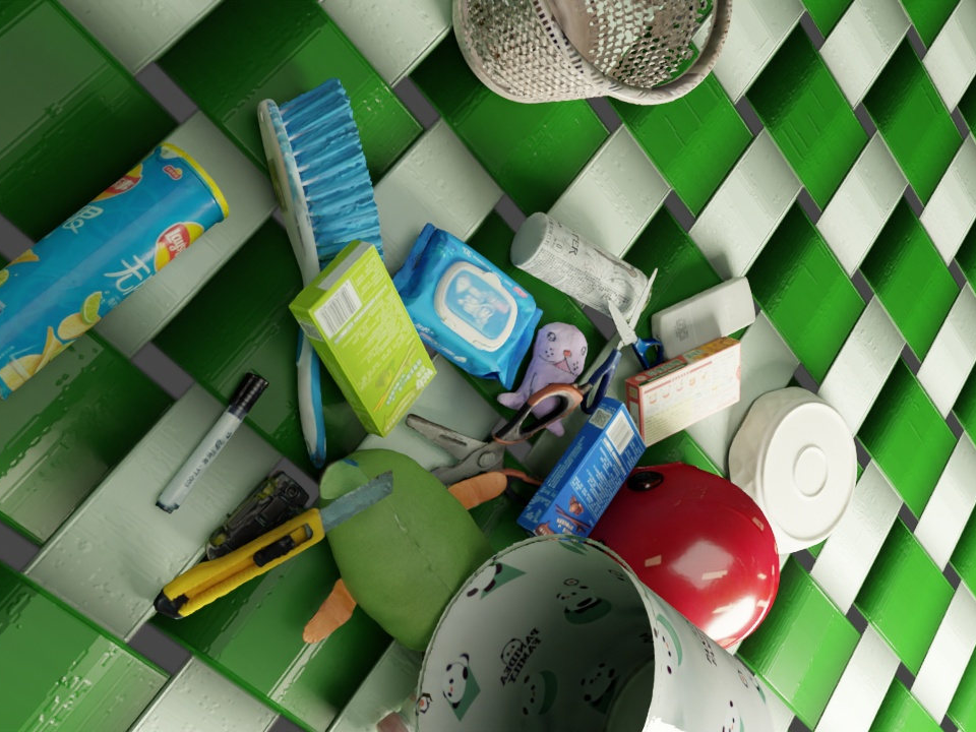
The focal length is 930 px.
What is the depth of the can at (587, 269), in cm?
93.8
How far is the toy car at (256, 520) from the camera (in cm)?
76.7
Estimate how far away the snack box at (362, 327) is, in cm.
78.8
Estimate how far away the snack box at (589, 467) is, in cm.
92.4
